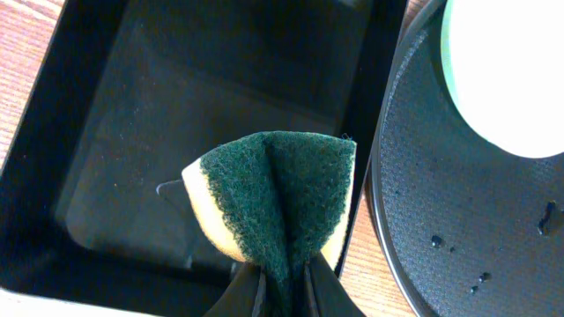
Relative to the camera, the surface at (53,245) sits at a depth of 18 centimetres.
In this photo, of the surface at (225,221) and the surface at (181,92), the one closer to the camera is the surface at (225,221).
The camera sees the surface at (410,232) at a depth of 23 centimetres.
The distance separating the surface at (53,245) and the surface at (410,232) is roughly 25 centimetres.
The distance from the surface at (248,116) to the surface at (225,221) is 13 centimetres.
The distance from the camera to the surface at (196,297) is 18 centimetres.
